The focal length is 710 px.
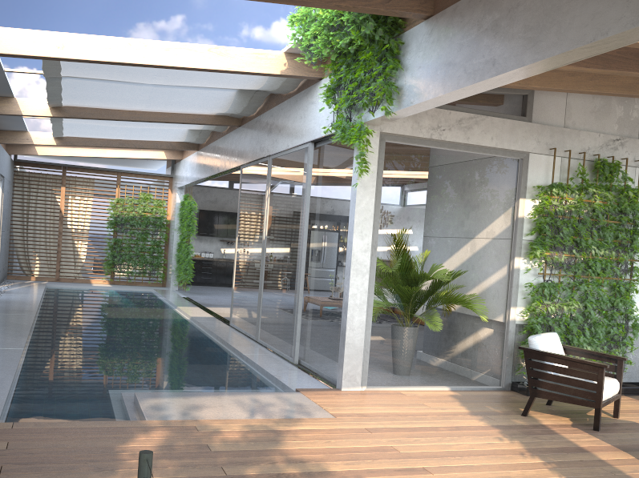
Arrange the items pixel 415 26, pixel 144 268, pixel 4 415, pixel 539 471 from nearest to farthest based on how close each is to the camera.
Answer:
pixel 539 471, pixel 4 415, pixel 415 26, pixel 144 268

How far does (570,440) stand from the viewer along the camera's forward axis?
5.79 metres

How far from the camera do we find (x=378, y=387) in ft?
24.0

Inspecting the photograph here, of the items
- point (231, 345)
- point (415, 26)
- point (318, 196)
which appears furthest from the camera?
point (231, 345)

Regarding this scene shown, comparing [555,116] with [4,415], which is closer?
[4,415]

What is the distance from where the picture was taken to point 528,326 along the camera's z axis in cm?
777

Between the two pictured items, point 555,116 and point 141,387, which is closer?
point 141,387

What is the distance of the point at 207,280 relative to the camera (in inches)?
842

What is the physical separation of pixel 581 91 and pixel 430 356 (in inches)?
127

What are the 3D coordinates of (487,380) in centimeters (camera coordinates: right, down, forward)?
(186, 157, 780)

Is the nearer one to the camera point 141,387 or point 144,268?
point 141,387

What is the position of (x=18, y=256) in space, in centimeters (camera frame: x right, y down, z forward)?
(-809, 48, 1917)

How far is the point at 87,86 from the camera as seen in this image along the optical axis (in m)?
10.0

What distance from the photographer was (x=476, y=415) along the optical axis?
649 centimetres

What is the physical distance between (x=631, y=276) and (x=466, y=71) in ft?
13.8

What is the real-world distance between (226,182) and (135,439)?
17623 mm

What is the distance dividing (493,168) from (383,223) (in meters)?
1.44

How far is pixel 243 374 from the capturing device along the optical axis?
8.13 m

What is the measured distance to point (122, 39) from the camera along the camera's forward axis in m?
7.64

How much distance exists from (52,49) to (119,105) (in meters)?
3.51

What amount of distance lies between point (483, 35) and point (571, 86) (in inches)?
106

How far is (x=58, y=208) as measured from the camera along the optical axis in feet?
62.3

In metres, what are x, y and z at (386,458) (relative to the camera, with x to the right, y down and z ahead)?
(0.47, 1.54, 4.92)
